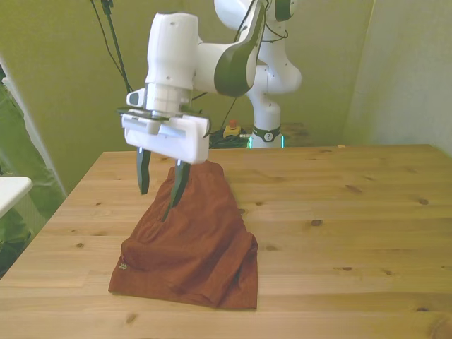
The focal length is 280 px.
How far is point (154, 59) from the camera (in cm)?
46.8
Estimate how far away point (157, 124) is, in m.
0.519
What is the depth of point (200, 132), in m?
0.472
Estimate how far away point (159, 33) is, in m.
0.455
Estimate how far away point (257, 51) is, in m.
0.577
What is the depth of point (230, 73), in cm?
50.3
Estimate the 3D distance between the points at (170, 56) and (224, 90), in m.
0.120
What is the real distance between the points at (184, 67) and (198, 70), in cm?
5.8
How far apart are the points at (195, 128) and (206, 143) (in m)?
0.035
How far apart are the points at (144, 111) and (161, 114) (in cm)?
4.7
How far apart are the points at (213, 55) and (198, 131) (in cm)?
15.7
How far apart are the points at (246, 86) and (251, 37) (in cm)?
10.2
